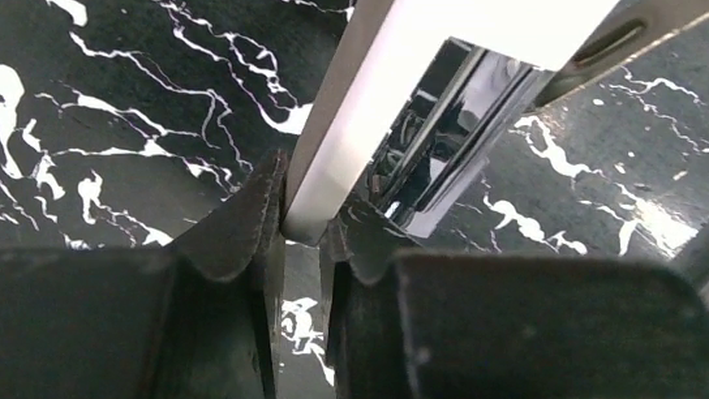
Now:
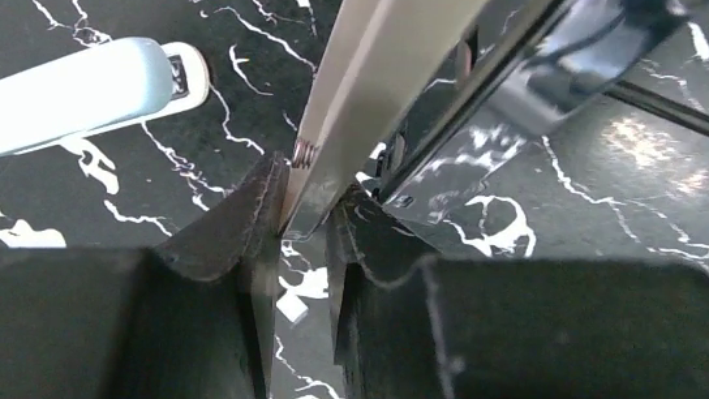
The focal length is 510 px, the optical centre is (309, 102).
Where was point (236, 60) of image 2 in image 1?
out of view
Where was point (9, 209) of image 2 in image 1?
out of view
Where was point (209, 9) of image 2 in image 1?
out of view
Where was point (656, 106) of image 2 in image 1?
out of view
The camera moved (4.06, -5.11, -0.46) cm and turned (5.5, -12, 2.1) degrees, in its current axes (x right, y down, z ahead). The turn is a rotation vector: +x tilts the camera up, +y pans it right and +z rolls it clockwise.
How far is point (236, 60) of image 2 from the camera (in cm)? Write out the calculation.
Match in image 1: out of view, so can't triangulate
Depth ~ 22.3 cm
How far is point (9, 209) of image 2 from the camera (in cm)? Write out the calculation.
Match in image 1: out of view, so can't triangulate
Depth ~ 24.5 cm
